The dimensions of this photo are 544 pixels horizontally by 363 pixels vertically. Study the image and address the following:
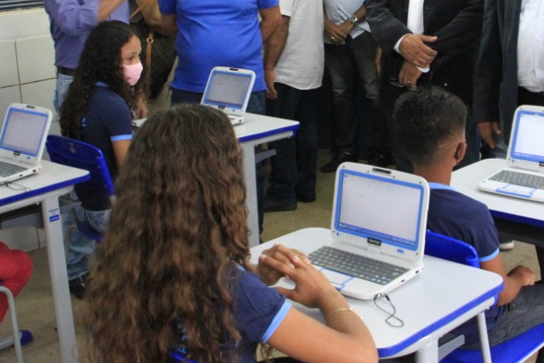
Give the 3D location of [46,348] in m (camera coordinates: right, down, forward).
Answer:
(-0.86, 0.64, 3.56)

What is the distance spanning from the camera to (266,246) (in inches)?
84.8

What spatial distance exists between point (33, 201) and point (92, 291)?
4.36 ft

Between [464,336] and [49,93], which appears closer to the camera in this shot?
[464,336]

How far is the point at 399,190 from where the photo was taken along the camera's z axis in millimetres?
2031

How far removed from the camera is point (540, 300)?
2.36 metres

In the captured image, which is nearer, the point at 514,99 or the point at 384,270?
the point at 384,270

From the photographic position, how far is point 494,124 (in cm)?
322

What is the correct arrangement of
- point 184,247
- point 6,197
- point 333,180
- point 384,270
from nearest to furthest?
1. point 184,247
2. point 384,270
3. point 6,197
4. point 333,180

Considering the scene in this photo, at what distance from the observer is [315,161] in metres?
5.04

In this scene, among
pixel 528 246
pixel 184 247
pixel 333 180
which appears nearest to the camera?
pixel 184 247

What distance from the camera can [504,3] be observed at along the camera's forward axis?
3043 millimetres

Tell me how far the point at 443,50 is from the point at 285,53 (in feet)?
4.90

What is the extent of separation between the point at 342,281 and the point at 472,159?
6.74 ft

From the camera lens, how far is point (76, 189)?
356cm

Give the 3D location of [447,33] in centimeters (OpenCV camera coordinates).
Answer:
(71, -60, 353)

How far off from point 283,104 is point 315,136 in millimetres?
264

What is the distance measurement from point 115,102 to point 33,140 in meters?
0.34

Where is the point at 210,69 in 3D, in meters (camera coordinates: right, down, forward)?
(-0.28, -0.53, 4.17)

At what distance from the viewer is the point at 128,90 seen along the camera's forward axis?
11.5ft

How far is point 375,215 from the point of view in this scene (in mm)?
2100

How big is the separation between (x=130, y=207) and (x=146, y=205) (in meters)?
0.04

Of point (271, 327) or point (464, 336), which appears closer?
point (271, 327)
